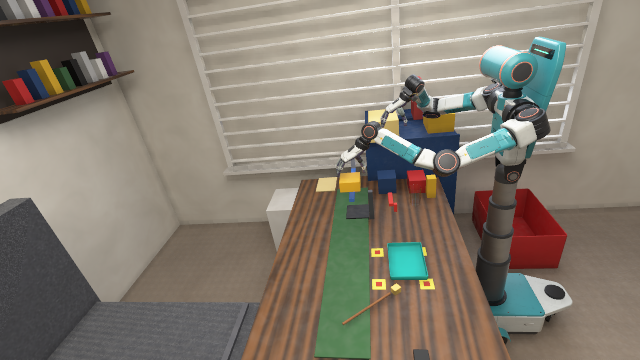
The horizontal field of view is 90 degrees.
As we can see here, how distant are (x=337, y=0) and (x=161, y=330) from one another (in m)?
2.271

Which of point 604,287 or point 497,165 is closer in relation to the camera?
point 497,165

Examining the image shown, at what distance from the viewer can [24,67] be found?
6.308 ft

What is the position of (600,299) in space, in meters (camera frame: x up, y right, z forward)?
(-0.750, 1.760, 2.029)

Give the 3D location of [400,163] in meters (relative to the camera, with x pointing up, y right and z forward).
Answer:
(0.107, 0.521, 2.093)

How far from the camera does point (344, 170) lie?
113.43 inches

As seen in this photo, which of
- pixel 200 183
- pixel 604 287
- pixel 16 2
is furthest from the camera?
pixel 200 183

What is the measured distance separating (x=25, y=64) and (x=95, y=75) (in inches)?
13.87

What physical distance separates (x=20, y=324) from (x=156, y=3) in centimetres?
215.7

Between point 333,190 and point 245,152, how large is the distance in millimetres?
1135

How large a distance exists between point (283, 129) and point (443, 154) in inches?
63.50

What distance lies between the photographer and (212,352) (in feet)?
4.827

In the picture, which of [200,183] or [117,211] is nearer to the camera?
[117,211]

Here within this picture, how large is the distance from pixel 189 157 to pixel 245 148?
56.5 cm

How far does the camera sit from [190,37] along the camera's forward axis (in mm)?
2349

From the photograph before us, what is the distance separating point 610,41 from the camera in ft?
7.073

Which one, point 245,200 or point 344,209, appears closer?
point 344,209

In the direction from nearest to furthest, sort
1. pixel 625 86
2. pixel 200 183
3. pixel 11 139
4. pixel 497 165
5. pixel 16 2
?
pixel 497 165 → pixel 16 2 → pixel 11 139 → pixel 625 86 → pixel 200 183

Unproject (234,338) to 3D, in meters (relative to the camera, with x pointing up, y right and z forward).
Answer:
(-0.733, -0.396, 1.496)

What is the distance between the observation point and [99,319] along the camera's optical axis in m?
1.735

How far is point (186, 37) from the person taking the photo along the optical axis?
246.9cm

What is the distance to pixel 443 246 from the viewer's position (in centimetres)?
155.1

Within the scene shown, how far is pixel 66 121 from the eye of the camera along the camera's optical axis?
2240 mm
